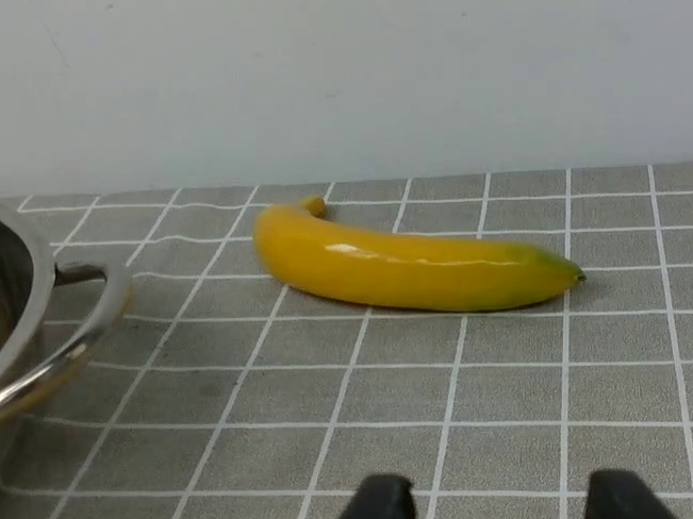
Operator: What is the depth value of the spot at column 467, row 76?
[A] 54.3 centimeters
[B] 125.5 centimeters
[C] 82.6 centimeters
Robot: A
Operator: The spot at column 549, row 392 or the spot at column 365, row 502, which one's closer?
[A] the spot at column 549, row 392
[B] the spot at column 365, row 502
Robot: B
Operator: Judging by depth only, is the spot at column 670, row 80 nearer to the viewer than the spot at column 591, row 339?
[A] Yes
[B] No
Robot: B
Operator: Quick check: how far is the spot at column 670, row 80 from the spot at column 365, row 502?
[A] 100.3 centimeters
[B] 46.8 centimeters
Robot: B
